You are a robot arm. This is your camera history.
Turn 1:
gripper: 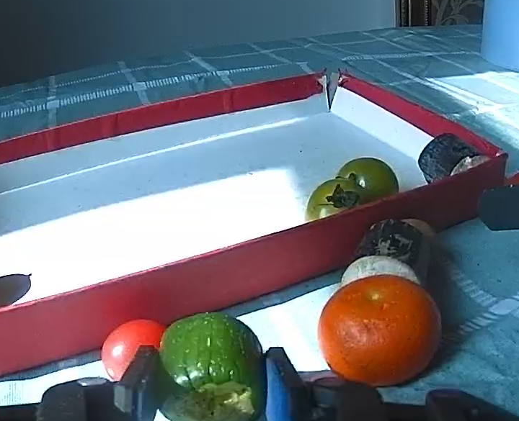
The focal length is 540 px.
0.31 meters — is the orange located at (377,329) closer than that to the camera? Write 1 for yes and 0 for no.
1
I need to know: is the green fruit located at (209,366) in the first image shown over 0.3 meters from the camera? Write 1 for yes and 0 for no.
0
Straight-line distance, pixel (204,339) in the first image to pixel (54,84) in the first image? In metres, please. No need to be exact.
About 0.54 meters.
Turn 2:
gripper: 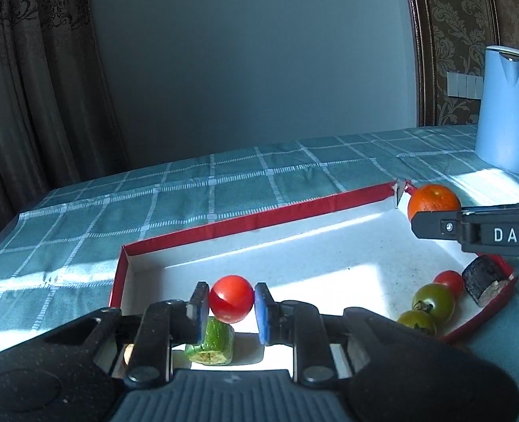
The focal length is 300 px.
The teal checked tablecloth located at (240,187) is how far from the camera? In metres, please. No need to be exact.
About 0.44 meters.
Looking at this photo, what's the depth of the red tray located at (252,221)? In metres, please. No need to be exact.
About 0.29 meters.
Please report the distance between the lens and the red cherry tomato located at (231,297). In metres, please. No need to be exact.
About 0.14 meters.
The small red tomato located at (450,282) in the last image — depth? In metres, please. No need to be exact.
About 0.20 meters.
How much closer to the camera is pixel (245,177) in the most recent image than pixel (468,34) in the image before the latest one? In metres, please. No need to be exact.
0.33 meters.
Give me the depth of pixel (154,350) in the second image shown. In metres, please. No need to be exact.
About 0.07 meters.
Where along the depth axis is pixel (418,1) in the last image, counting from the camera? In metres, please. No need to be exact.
About 0.71 meters.
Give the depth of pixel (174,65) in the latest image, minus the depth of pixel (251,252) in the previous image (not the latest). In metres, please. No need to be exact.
0.82 meters.
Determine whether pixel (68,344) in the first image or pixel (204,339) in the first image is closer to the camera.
Pixel (204,339) in the first image.
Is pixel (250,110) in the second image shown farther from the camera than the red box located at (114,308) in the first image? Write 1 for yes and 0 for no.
1
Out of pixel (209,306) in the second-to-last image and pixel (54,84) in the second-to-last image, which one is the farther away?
Pixel (54,84) in the second-to-last image.
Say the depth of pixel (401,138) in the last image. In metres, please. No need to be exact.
About 0.58 meters.
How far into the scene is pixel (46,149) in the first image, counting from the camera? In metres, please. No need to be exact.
About 0.34 meters.
